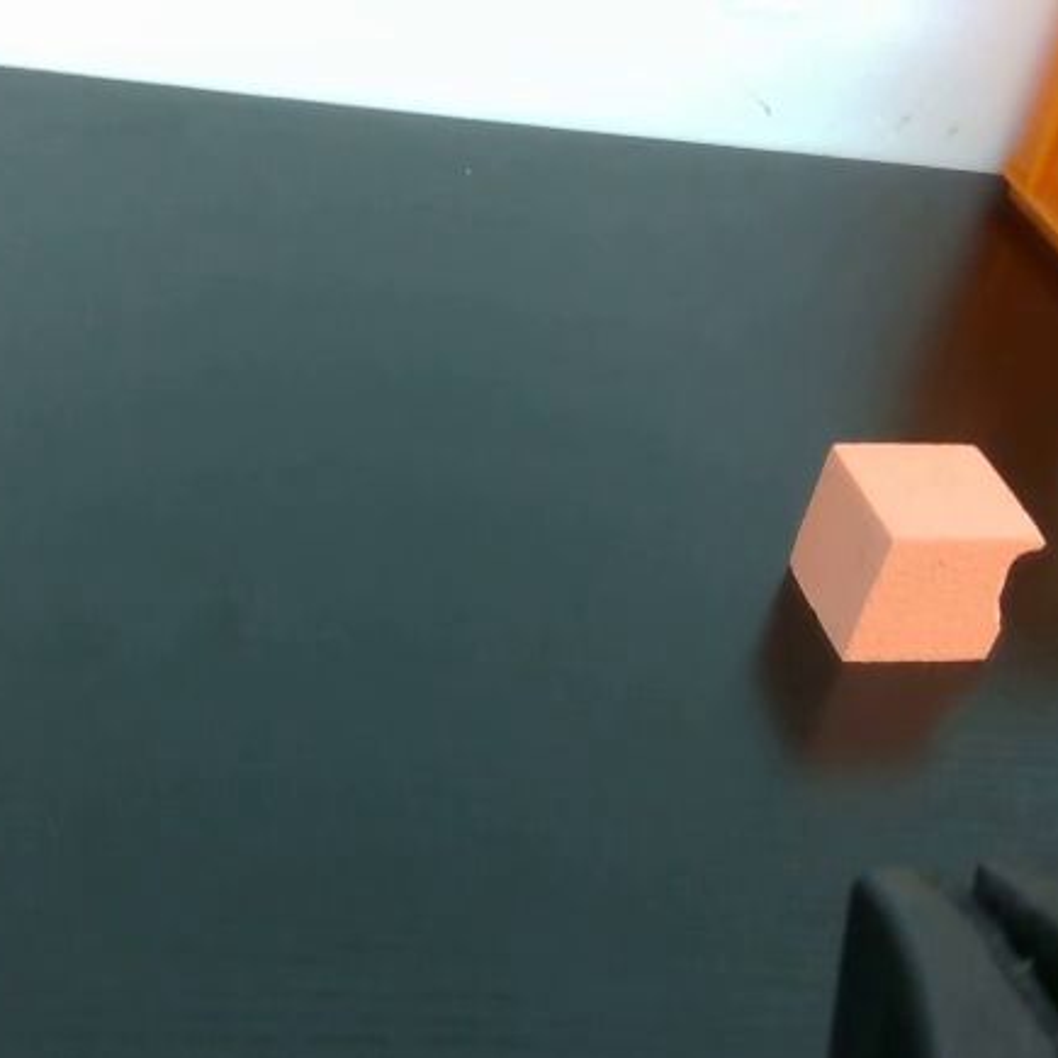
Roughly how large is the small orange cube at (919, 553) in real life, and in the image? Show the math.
True size ~ 5.5 cm
Edges: (791, 553), (1027, 553)
Size in the image = 1027 - 791 = 236 px
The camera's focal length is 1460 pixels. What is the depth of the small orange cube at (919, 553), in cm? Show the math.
Depth = focal length * true size / size in the image = 1460 * 5.5 / 236 = 34.0 cm
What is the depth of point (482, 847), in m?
0.293
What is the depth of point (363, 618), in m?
0.345
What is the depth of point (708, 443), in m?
0.419
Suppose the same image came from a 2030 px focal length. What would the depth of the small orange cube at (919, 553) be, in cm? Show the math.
Depth = focal length * true size / size in the image = 2030 * 5.5 / 236 = 47.3 cm
